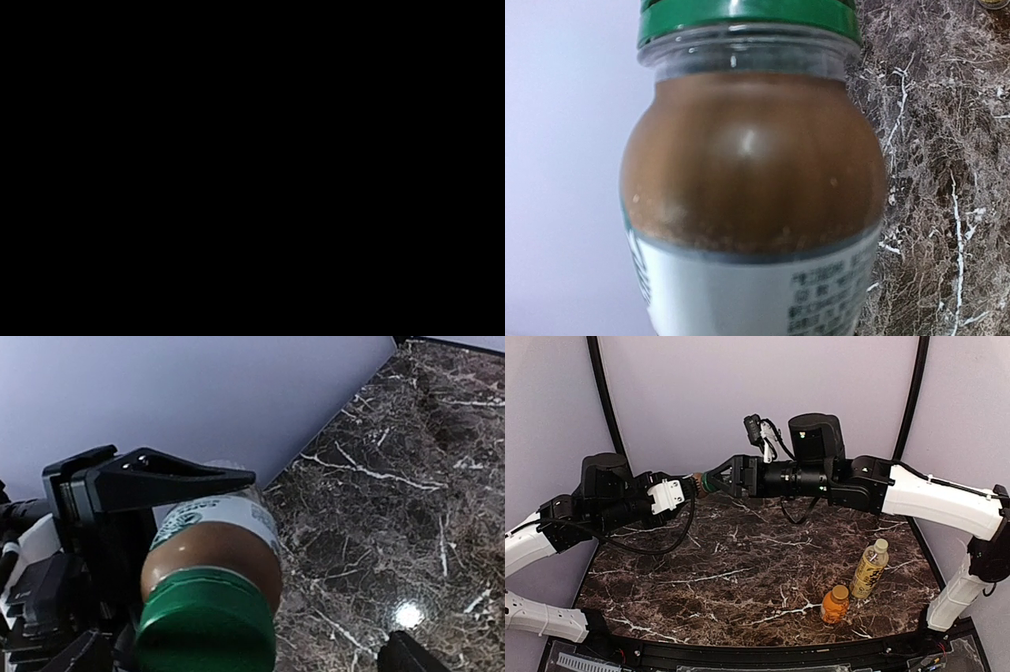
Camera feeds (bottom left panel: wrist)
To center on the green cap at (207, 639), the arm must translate left.
